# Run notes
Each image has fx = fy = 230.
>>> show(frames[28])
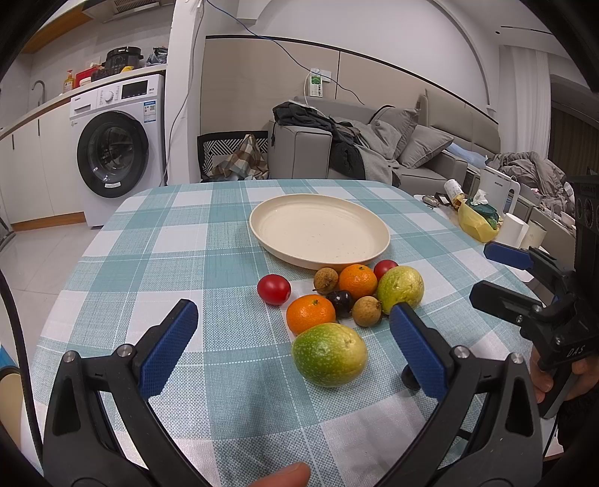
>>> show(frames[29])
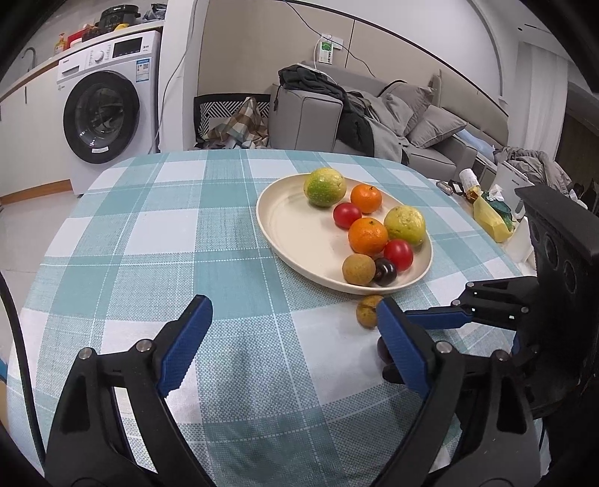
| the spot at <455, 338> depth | 16cm |
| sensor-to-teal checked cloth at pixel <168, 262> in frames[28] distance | 25cm |
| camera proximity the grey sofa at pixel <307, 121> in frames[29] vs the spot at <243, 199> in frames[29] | The spot at <243, 199> in frames[29] |
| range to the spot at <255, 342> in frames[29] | 15cm |
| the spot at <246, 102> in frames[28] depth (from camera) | 146cm |
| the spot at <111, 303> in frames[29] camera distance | 14cm |
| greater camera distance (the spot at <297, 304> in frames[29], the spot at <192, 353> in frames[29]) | The spot at <297, 304> in frames[29] |
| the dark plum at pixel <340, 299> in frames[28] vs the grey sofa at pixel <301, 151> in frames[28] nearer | The dark plum |
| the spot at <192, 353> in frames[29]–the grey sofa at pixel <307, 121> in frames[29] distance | 95cm |
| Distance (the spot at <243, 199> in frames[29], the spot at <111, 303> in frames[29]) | 20cm |
